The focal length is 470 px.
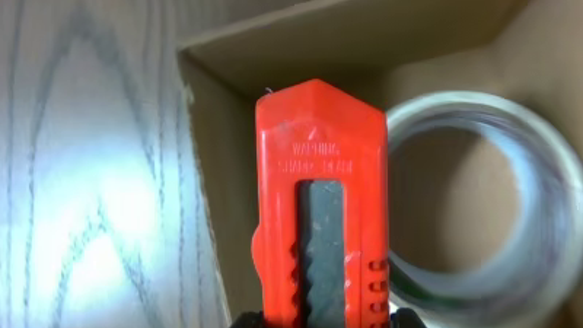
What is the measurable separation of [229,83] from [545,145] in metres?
0.130

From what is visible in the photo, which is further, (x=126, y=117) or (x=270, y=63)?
(x=126, y=117)

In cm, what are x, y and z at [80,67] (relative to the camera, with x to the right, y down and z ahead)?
(-11.8, -5.4, 27.9)

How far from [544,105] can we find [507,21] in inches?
1.66

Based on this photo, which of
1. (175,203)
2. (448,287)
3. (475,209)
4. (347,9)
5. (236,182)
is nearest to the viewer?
(347,9)

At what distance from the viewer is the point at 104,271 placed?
10.62 inches

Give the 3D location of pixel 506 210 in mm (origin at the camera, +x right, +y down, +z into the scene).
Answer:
(112, 24, 235)

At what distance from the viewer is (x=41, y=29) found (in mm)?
285

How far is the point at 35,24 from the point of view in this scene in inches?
11.24

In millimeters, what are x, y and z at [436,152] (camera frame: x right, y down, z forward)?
(77, -6, 243)

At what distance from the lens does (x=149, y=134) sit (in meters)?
0.270

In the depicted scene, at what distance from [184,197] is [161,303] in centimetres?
5.9

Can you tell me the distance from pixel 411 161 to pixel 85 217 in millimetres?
182

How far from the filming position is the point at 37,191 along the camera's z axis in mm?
279

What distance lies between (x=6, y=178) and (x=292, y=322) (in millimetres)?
260

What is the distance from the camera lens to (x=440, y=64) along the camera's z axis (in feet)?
0.805

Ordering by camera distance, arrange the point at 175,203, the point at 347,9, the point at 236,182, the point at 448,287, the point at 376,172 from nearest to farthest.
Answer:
the point at 376,172 → the point at 347,9 → the point at 236,182 → the point at 448,287 → the point at 175,203

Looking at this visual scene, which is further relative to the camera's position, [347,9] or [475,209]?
[475,209]

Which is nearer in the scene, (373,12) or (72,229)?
(373,12)

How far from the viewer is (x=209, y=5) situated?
269 mm

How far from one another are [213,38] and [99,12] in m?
0.150

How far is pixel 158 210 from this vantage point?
10.50 inches

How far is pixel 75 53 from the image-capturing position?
280 mm
